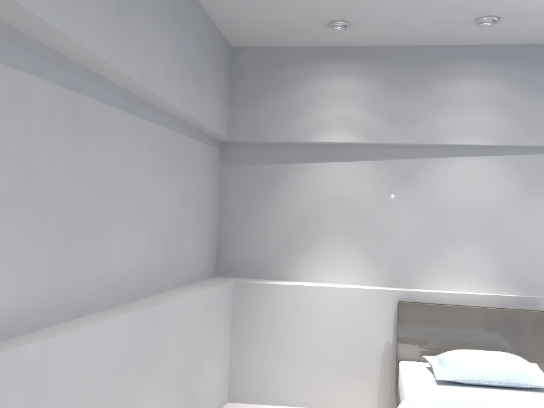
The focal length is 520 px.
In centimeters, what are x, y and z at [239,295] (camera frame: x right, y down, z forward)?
(-24, 69, 394)

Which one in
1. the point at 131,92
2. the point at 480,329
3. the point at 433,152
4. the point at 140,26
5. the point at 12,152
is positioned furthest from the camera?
the point at 433,152

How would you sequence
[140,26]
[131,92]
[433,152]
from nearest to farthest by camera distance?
[140,26], [131,92], [433,152]

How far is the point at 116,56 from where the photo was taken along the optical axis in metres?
2.28

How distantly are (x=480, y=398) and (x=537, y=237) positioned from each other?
1.63m

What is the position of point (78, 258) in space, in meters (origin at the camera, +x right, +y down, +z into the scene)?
(-0.84, 0.24, 2.29)

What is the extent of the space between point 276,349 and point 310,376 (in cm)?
32

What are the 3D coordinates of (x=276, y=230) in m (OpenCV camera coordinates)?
(0.03, 0.21, 4.19)

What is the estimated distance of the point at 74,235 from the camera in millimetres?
2258

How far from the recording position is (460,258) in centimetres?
390

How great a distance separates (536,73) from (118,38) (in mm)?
3032

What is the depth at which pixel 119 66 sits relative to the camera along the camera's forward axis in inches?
90.7

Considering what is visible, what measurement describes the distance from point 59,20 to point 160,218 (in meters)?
1.48

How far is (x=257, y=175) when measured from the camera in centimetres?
424

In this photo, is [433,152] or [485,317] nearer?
[485,317]

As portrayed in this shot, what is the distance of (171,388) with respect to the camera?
2955 mm

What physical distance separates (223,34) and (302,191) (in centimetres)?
134

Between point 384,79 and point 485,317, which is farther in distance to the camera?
point 384,79

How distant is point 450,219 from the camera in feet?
12.9

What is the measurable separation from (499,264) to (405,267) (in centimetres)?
68

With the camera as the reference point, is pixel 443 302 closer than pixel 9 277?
No

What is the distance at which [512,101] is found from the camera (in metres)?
3.84

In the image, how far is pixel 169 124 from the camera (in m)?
3.23
